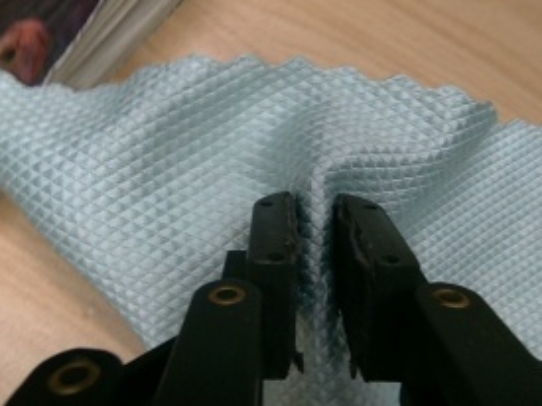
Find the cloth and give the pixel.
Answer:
(158, 166)

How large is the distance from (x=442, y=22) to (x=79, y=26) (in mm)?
128

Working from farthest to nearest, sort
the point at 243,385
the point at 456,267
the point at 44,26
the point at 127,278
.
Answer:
the point at 44,26, the point at 456,267, the point at 127,278, the point at 243,385

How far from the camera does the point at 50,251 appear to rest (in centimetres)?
12.8

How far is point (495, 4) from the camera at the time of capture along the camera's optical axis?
165mm

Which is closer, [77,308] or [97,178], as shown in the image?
[97,178]

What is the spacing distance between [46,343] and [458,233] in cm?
12.2

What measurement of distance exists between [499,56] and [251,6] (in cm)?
9.4

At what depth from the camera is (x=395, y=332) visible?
7.3 centimetres

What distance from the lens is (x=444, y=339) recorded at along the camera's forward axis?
0.059 metres

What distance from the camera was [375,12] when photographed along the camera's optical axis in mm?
158

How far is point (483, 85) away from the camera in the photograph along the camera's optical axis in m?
0.157

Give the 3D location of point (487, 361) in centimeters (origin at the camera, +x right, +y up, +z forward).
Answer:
(2.8, -2.1, 5.5)

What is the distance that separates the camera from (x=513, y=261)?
0.398 feet

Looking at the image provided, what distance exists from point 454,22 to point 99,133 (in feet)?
0.443

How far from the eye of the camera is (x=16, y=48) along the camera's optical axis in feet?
0.449

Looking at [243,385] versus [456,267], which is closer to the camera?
[243,385]

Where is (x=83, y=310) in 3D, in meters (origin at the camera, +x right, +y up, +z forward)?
(-0.055, -0.032, 0.125)
